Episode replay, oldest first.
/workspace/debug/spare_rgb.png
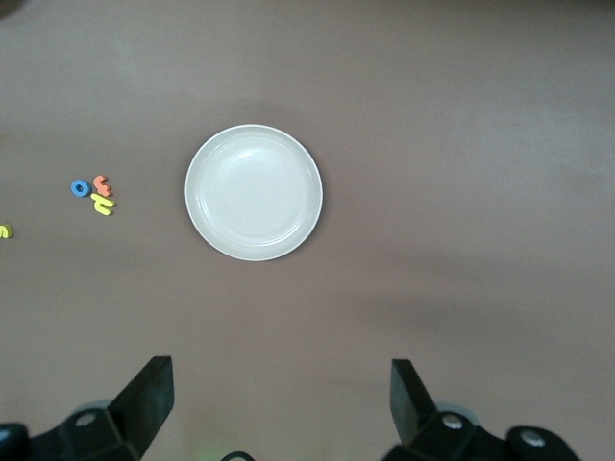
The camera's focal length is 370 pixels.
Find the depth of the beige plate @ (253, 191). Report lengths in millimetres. 557
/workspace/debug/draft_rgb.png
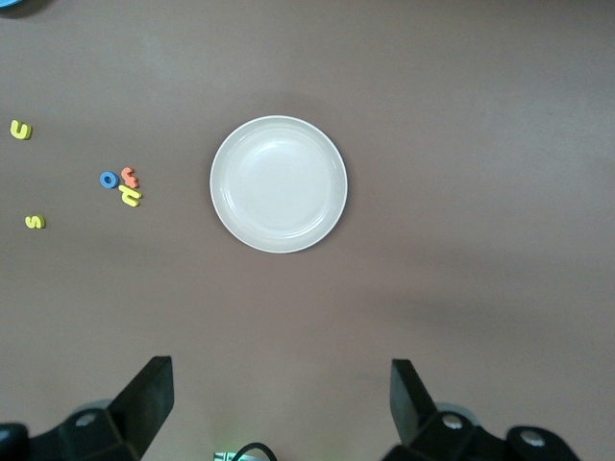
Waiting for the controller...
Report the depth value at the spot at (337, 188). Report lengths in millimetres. 543
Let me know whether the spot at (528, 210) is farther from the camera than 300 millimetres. yes
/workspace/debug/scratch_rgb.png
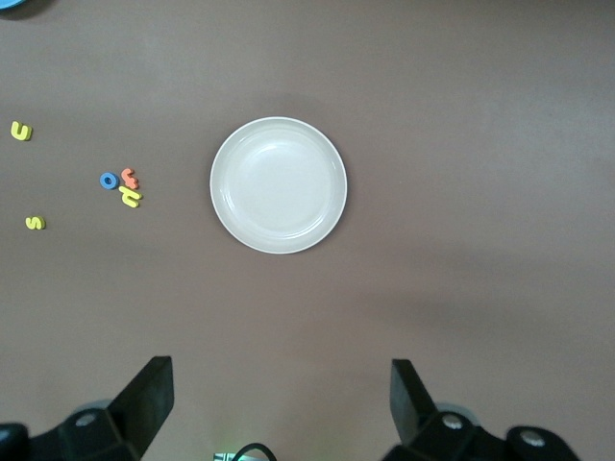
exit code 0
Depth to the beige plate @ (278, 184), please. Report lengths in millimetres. 557
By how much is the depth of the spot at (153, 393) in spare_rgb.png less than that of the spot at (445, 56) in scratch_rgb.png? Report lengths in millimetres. 382
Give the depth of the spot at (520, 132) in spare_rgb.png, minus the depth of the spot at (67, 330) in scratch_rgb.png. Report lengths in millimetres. -85
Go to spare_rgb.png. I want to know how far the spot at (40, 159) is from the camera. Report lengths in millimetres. 550
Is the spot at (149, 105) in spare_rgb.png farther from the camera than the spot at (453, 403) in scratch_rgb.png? no
